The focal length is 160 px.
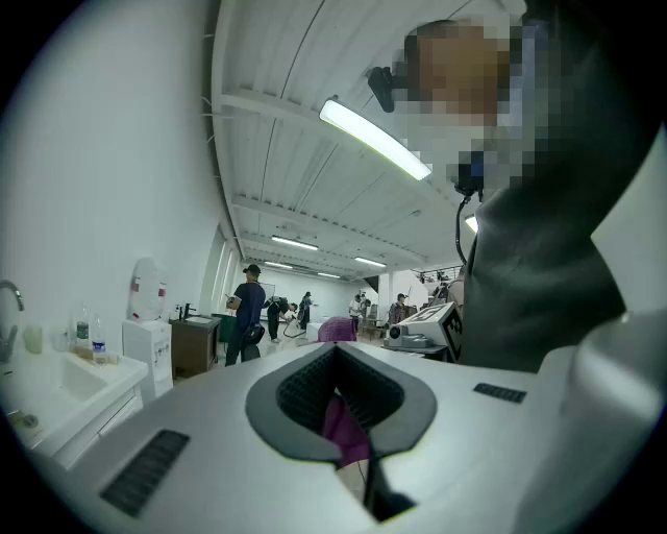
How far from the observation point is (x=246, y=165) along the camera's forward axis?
1.893m

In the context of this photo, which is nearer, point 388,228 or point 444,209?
point 444,209

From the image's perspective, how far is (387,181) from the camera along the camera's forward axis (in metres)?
2.075

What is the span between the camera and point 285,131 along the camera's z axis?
142.9 cm

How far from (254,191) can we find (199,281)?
181.6cm

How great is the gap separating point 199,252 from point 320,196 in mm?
2180

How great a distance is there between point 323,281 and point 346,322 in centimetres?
528.1

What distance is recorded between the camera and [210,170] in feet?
5.244

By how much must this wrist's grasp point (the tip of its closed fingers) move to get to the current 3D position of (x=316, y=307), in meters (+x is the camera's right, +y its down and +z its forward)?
(-0.670, 1.344, 5.074)

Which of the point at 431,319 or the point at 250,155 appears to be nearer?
the point at 431,319

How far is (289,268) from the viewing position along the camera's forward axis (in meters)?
5.049

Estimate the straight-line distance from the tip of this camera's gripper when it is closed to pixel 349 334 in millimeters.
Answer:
51

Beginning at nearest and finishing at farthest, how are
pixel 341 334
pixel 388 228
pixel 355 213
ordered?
pixel 341 334, pixel 355 213, pixel 388 228

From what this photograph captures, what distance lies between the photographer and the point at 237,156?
172.6 centimetres

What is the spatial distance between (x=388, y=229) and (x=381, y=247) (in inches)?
33.61

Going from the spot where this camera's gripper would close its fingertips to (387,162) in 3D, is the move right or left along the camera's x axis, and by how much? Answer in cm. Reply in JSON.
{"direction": "right", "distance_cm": 57.5}

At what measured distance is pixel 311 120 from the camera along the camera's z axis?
1154 millimetres

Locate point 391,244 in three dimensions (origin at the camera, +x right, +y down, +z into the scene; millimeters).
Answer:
(1524, -587, 4168)

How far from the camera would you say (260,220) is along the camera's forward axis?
348.3 cm

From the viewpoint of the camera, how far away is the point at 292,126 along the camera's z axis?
1364mm

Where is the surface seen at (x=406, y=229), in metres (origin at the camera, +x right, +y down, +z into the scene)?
(1.618, -0.819, 3.359)

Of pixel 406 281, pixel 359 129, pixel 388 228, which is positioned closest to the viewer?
pixel 359 129

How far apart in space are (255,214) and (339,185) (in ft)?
6.803

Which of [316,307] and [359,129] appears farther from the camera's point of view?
[316,307]

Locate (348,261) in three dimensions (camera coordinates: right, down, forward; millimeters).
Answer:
(428, -155, 5265)

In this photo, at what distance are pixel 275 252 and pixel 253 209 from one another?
7.979ft

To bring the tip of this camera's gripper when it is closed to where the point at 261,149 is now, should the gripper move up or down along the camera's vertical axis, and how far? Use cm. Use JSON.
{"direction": "up", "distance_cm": 156.2}
